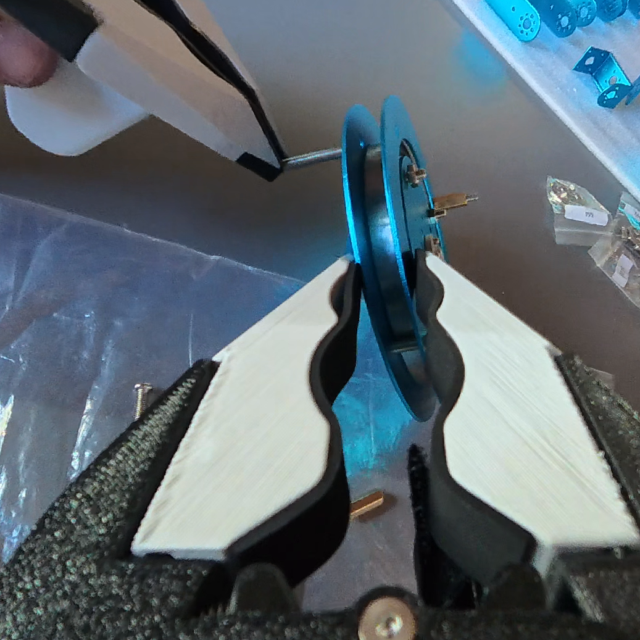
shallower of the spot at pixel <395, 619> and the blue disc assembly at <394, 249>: the spot at pixel <395, 619>
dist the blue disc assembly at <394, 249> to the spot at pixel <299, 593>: 12.3 cm
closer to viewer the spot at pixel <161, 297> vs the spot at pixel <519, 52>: the spot at pixel <161, 297>
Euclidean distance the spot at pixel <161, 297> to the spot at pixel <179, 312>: 1.0 cm
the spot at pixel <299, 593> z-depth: 17.6 cm
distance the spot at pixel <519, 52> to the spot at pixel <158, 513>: 44.0 cm
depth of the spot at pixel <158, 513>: 7.2 cm
